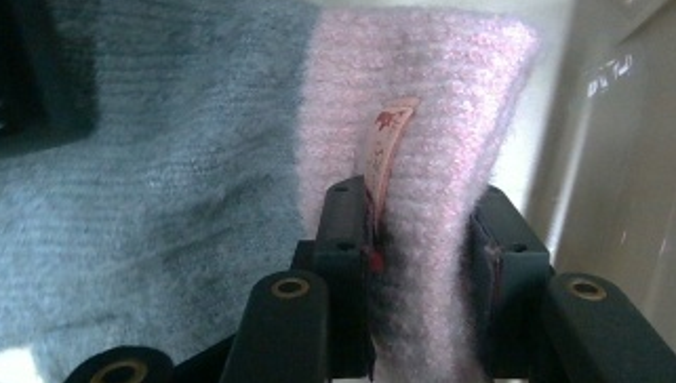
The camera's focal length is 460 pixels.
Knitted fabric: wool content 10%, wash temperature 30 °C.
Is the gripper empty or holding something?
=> holding something
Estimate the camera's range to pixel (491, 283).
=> 3.0 inches
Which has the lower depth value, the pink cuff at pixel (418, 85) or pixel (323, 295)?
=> Pixel (323, 295)
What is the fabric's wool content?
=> 10%
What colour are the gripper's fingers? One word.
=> black
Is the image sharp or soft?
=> soft, slightly blurry
